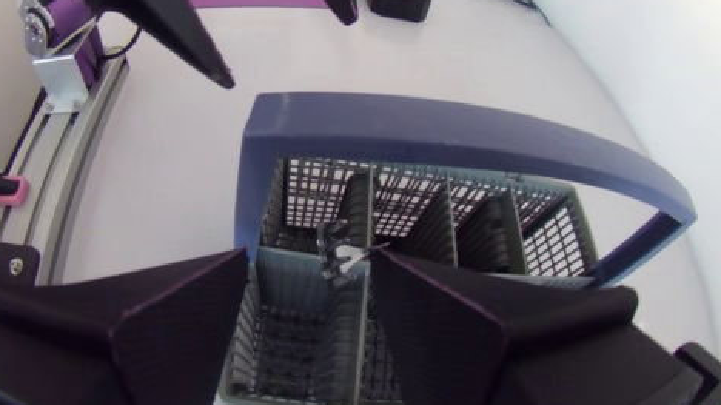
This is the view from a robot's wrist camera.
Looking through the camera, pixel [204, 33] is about 0.11 m away.
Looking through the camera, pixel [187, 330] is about 0.07 m away.
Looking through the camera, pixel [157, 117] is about 0.33 m away.
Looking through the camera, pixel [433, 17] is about 0.57 m away.
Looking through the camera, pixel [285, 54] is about 0.43 m away.
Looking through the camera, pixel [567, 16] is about 0.67 m away.
